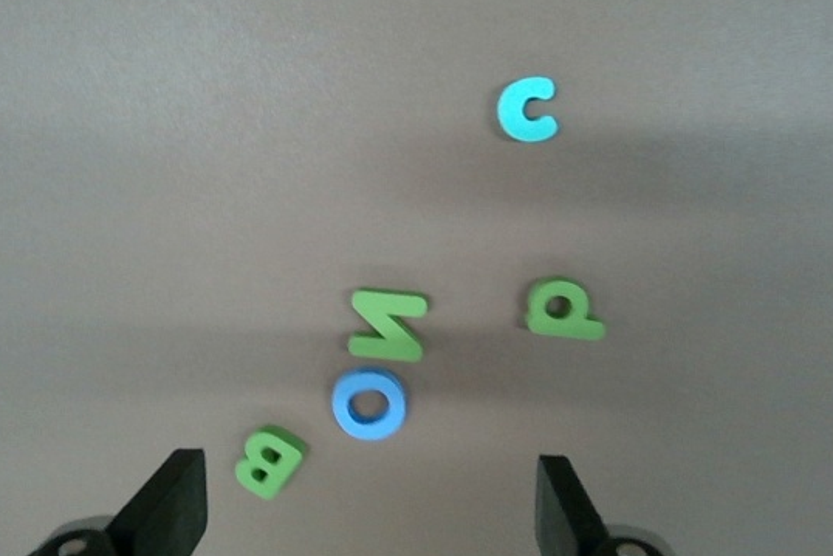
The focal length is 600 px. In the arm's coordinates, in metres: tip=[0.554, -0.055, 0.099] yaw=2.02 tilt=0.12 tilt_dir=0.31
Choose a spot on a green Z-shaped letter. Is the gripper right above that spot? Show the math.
Green Z-shaped letter: at (395, 344)
Going straight down, the gripper lands at: (388, 355)
Gap right in the picture ≈ 0.003 m
Gap up in the picture ≈ 0.005 m
Picture right, in the arm's axes = (cos(yaw), sin(yaw)) = (cos(2.02), sin(2.02)) = (-0.434, 0.901)
Picture up, in the arm's axes = (-sin(yaw), cos(yaw)) = (-0.901, -0.434)
Move = gap right × picture right + gap up × picture up = 0.003 × (-0.434, 0.901) + 0.005 × (-0.901, -0.434) = (-0.006, 0.001) m
Goal = tip + move = (0.554, -0.055) + (-0.006, 0.001) = (0.548, -0.054) m
Distance to move = √((-0.006)² + 0.001²) = 0.006 m
Lined up (within 0.02 m)? 0.006 < 0.02, so yes
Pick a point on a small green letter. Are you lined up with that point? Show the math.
Small green letter: at (274, 453)
Going straight down, the gripper lands at: (388, 355)
Gap right in the picture ≈ -0.056 m
Gap up in the picture ≈ -0.051 m
Picture right, in the arm's axes = (cos(yaw), sin(yaw)) = (cos(2.02), sin(2.02)) = (-0.434, 0.901)
Picture up, in the arm's axes = (-sin(yaw), cos(yaw)) = (-0.901, -0.434)
Move = gap right × picture right + gap up × picture up = -0.056 × (-0.434, 0.901) + (-0.051) × (-0.901, -0.434) = (0.070, -0.028) m
Goal = tip + move = (0.554, -0.055) + (0.070, -0.028) = (0.624, -0.083) m
Distance to move = √(0.070² + (-0.028)²) = 0.075 m
Lined up (within 0.02 m)? 0.075 ≥ 0.02, so no
